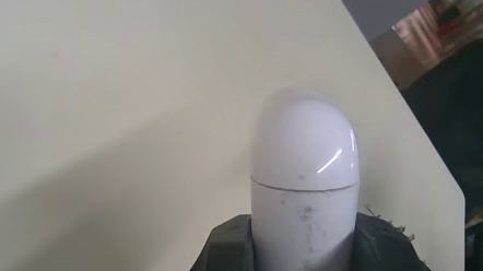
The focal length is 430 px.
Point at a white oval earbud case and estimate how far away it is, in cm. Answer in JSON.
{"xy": [304, 201], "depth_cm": 7.5}
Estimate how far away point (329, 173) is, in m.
0.07
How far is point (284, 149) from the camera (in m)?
0.07
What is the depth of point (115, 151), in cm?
16.8
